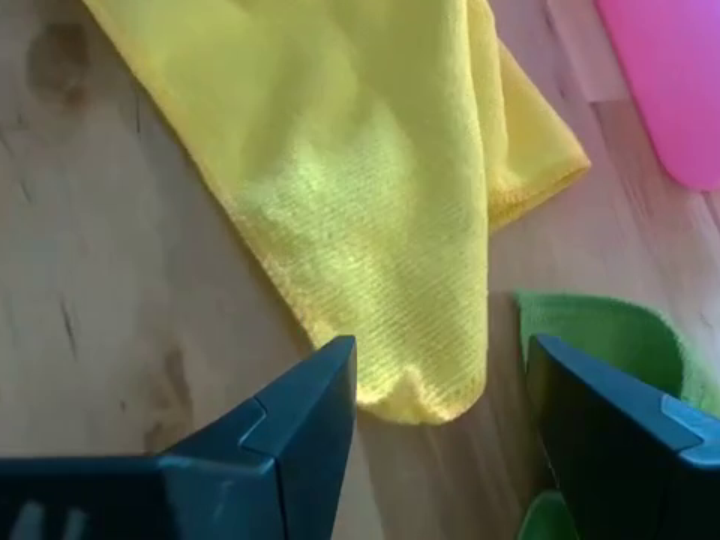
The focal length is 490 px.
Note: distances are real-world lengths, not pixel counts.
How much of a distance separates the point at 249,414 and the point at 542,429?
0.059 m

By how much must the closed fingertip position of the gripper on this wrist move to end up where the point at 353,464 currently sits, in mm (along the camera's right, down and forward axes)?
(-21, 38, 35)

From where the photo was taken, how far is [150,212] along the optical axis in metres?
0.153

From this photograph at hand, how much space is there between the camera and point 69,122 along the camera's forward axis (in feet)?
0.511

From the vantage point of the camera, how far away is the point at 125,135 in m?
0.158

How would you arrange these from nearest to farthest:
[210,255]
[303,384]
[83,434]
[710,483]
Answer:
[710,483]
[303,384]
[83,434]
[210,255]

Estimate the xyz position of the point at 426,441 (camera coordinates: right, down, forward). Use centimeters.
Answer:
(2.1, 5.3, 14.9)

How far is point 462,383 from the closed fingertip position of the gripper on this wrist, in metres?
0.033

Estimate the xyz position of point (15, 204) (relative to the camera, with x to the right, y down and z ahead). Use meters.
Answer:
(-0.097, -0.019, 0.145)

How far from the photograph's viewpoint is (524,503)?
150 mm

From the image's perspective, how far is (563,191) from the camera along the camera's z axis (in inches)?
7.47

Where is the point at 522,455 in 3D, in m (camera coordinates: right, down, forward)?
(0.053, 0.060, 0.154)

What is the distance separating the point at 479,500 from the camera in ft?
0.483

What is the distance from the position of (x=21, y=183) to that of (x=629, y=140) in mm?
227

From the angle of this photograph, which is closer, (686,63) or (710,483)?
(710,483)

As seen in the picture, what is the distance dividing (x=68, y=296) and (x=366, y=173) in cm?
9.2

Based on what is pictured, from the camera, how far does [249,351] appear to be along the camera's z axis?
0.146 metres

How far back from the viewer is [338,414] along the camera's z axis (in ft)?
0.284

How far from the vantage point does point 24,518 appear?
3.8 cm

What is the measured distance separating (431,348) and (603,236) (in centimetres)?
9.8

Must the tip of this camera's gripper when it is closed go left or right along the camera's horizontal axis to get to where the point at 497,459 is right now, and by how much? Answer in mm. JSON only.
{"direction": "right", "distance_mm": 25}

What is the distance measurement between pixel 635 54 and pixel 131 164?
211mm

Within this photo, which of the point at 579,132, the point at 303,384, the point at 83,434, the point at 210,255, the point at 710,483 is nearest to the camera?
the point at 710,483

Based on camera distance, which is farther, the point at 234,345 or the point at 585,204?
the point at 585,204

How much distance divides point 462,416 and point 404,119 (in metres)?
0.099

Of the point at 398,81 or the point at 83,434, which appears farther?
the point at 398,81

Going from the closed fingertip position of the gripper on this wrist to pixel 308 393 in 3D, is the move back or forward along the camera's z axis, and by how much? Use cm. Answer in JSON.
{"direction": "back", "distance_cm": 3.2}
